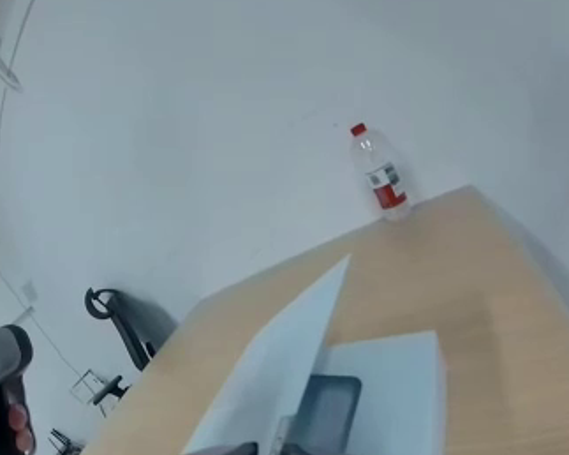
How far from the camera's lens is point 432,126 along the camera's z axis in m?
0.56

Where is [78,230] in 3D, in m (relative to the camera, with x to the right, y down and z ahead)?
(-1.010, -0.048, 1.146)

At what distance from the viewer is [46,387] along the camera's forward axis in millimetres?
1745

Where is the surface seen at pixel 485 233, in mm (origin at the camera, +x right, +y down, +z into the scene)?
(323, -9, 386)

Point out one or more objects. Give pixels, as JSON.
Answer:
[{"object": "lifted cover", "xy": [277, 360]}]

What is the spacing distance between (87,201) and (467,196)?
133.0cm

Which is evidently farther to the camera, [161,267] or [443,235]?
[161,267]

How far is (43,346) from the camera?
177.9 centimetres

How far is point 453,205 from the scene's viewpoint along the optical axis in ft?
1.73

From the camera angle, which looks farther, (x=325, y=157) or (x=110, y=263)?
(x=110, y=263)

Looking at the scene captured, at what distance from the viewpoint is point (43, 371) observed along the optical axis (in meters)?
1.75

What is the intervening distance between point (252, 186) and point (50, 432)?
3.33 metres

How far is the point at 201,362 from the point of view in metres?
0.55

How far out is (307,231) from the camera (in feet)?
2.52

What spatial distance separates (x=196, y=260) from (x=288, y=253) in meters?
0.37

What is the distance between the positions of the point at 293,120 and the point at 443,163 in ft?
1.17

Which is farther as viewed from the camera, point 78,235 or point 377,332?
point 78,235

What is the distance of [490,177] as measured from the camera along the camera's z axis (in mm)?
547
